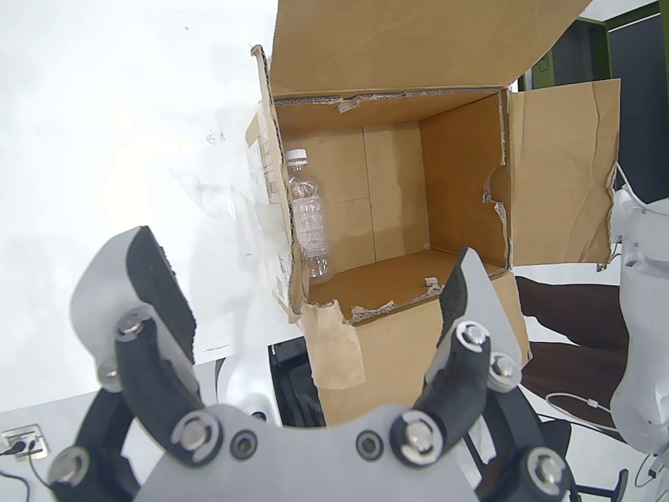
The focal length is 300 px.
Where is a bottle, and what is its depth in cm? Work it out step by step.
Pixel: (305, 188)
Opposite edges: (299, 149), (319, 282)
Size in the image = sqrt((319 - 299)**2 + (282 - 149)**2) = 134 px
Actual size ~ 19.2 cm
Distance = focal length * actual size / size in the image = 300 * 19.2 / 134 = 43.0 cm
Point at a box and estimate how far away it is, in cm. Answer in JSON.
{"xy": [397, 54], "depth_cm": 25.3}
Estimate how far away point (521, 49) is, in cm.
28.7
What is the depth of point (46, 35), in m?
0.320
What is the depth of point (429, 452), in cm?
5.5
